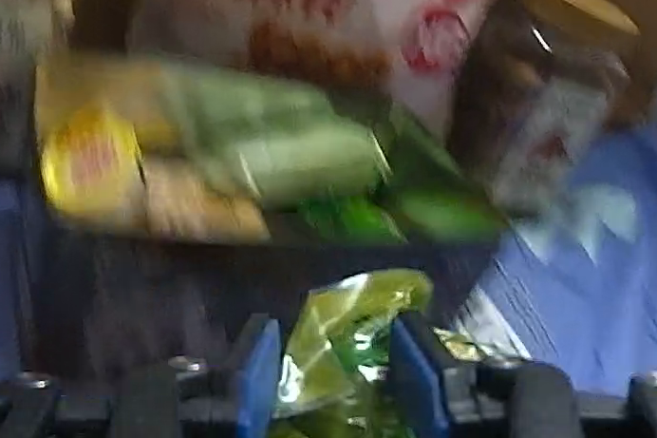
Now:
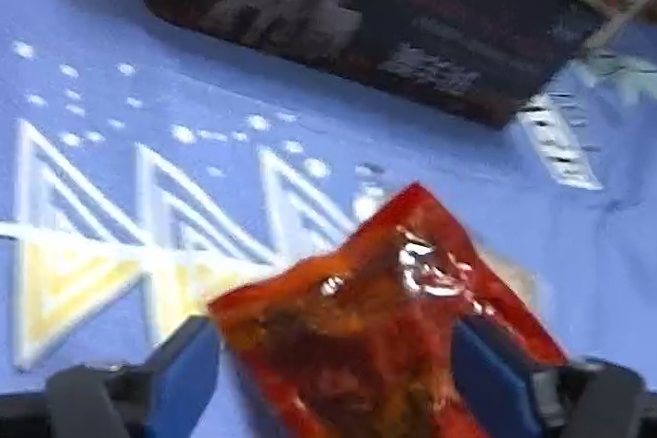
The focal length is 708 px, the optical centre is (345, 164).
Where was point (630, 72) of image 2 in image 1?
[589, 209]
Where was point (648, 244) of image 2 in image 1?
hidden
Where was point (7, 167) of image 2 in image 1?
out of view
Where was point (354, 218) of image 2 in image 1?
out of view
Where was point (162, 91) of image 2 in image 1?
out of view
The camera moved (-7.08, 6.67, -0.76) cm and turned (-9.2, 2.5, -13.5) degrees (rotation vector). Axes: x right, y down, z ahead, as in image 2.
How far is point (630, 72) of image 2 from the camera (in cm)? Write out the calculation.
Match in image 1: (589, 209)
Lens distortion: too large to triangulate
Estimated depth: about 54.3 cm
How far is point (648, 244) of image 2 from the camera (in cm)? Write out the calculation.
Match in image 1: hidden, so can't triangulate
Estimated depth: about 35.3 cm
